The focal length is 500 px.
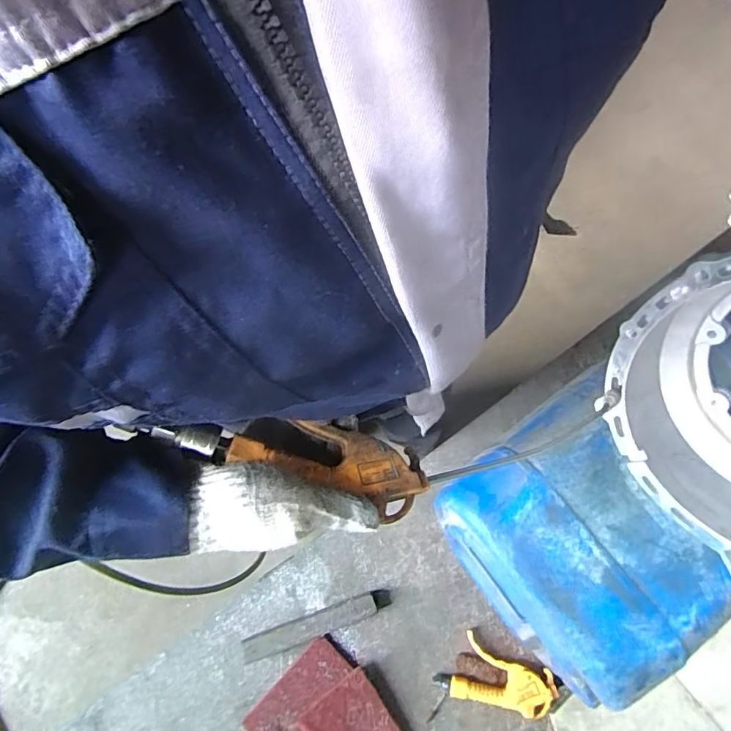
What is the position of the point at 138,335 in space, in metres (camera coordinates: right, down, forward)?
(-0.070, -0.009, 0.154)

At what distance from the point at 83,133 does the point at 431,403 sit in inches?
12.45

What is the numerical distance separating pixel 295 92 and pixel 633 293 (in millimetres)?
1574

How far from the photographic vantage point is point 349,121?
0.127 meters

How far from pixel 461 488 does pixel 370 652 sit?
1.017ft

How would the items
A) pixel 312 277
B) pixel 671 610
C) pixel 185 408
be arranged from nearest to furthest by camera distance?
pixel 312 277 < pixel 185 408 < pixel 671 610

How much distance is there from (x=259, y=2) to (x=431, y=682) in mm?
789

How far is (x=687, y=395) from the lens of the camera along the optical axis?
559 mm

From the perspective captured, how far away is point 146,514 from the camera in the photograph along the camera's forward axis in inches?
10.41

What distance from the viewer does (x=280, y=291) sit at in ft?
0.517

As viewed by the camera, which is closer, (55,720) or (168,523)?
(168,523)

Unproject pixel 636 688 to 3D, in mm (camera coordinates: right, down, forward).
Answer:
(268, 319, 494)

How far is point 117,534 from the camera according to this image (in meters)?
0.262

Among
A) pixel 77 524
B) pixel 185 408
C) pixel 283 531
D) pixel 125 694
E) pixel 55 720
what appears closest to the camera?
pixel 185 408

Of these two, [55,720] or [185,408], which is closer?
[185,408]

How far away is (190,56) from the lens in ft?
0.378

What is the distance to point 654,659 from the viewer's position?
0.495 m

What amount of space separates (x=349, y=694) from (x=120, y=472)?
0.566m

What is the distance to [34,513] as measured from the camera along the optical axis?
0.256 metres

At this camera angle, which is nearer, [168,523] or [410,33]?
[410,33]

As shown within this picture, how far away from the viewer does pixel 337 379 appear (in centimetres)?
22.1

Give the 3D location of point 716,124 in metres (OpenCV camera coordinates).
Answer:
(1.038, -0.711, 1.477)

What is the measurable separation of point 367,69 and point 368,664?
0.761 metres
